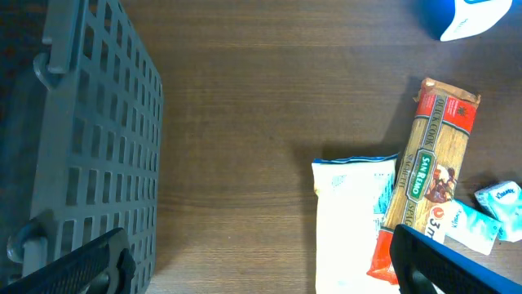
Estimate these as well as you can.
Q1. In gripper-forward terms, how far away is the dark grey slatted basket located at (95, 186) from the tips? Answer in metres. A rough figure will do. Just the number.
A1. 0.10

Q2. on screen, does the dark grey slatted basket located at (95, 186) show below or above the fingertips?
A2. above

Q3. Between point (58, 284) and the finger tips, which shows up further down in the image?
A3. point (58, 284)

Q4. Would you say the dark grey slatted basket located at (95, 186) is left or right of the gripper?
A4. left

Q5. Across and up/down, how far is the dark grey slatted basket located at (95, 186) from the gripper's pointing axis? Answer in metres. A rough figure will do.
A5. left: 0.13, down: 0.04

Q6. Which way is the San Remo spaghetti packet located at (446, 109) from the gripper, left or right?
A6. right

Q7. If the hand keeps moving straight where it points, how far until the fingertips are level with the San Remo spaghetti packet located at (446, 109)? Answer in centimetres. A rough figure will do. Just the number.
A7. 31

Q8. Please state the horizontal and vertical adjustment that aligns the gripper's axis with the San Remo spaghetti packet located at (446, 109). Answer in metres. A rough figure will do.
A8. right: 0.28, down: 0.05

